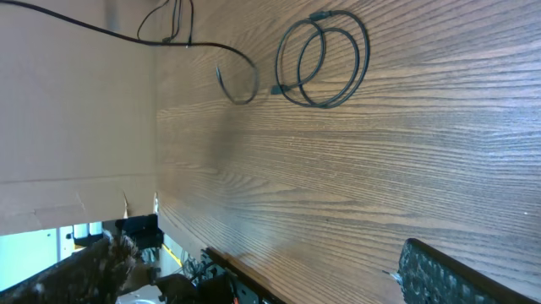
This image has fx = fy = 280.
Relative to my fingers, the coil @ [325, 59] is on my right.
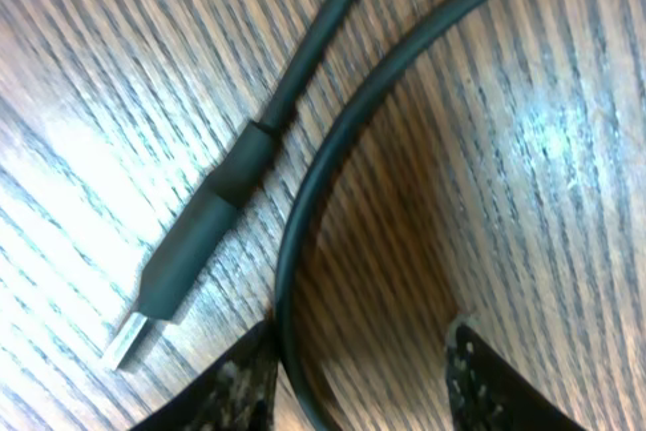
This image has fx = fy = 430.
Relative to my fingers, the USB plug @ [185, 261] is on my left.
